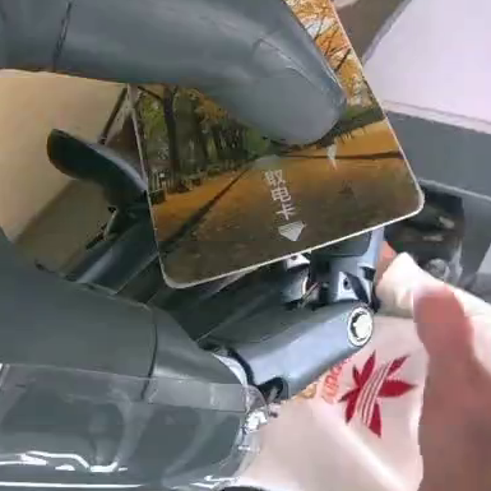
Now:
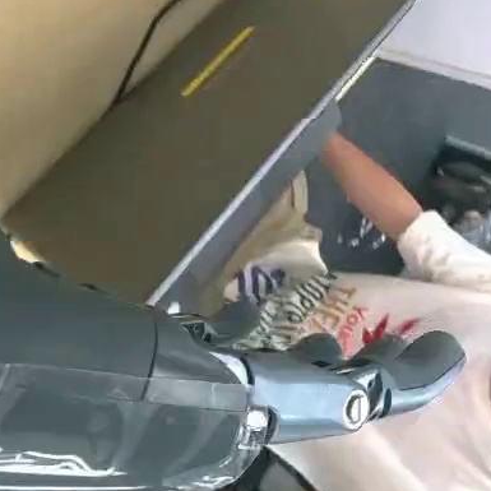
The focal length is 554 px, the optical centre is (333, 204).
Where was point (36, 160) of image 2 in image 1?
[20, 212]
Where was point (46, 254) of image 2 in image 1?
hidden
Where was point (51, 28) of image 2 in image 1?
[34, 86]
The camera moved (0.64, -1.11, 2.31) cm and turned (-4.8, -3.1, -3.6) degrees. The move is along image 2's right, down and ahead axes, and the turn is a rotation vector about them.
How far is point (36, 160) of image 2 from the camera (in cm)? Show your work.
Match in image 1: (20, 212)
Lens distortion: small
With the camera's turn undone = (20, 212) rotated by (4.8, 3.1, 3.6) degrees = (59, 148)
Disparity in x = 59 - 36 = 23 px
Pixels from centre = 59 - 333 = -274 px
Depth = (focal length * move right - pixels from centre * move ahead) / disparity = (554 * 0.64 - (-274) * 2.31) / 23 = (354.56 - (-632.94)) / 23 = 987.5 / 23 = 42.9 cm
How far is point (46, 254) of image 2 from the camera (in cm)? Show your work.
Match in image 1: hidden, so can't triangulate
Depth ≈ 33.6 cm
